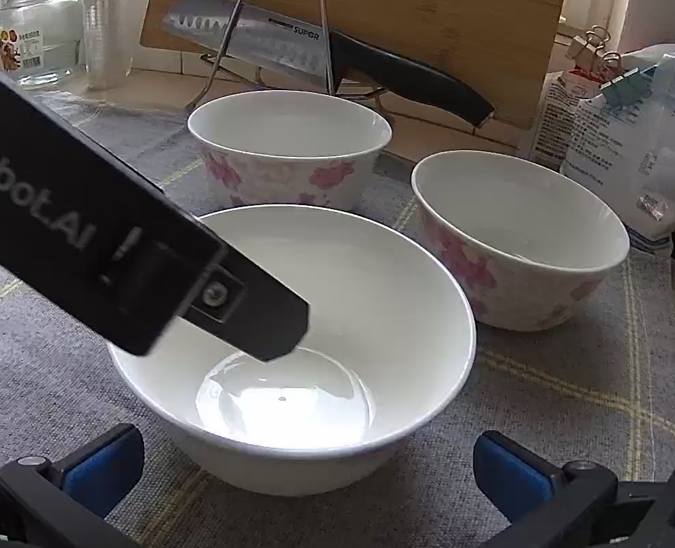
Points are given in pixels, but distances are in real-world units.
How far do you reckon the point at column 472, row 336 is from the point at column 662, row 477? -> 12.2 centimeters.
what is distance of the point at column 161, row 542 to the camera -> 13.6 centimeters.
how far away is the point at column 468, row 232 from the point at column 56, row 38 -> 51.4 centimeters.
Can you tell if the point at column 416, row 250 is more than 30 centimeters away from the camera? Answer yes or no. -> No.
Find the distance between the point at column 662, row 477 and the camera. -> 16.9 centimeters.
